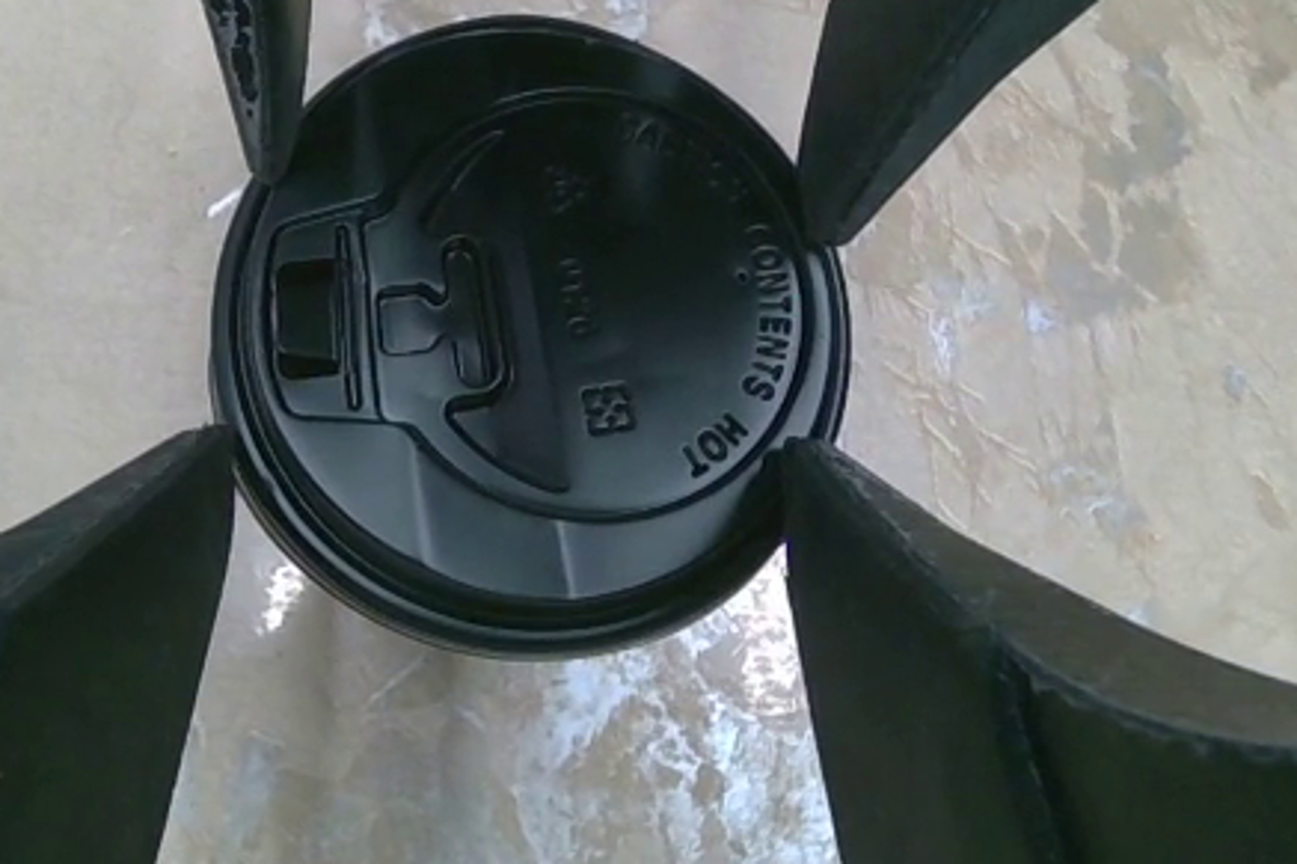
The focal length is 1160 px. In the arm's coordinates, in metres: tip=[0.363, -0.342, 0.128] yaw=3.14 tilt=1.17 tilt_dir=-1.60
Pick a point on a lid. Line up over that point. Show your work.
Lid: at (526, 322)
Where the gripper would land: (504, 470)
Offset right in the image ≈ 0.003 m
Offset up in the image ≈ 0.019 m
Image right, in the arm's axes = (cos(yaw), sin(yaw)) = (cos(3.14), sin(3.14)) = (-1.000, 0.002)
Image up, in the arm's axes = (-sin(yaw), cos(yaw)) = (-0.002, -1.000)
Move = offset right × image right + offset up × image up = 0.003 × (-1.000, 0.002) + 0.019 × (-0.002, -1.000) = (-0.003, -0.019) m
Goal = tip + move = (0.363, -0.342) + (-0.003, -0.019) = (0.360, -0.361) m
Length of the move = √((-0.003)² + (-0.019)²) = 0.019 m
Lined up before moving (within 0.02 m)? 0.019 < 0.02, so yes
